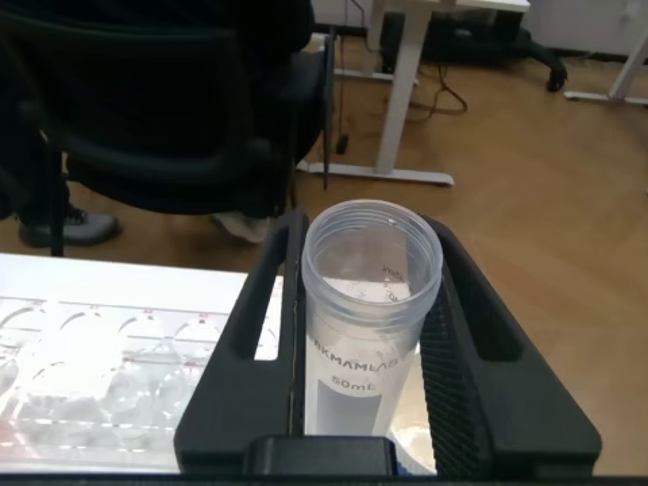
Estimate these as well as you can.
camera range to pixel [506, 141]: 82.1 inches
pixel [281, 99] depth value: 33.3 inches
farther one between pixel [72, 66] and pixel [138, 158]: Pixel [138, 158]
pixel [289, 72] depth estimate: 35.4 inches
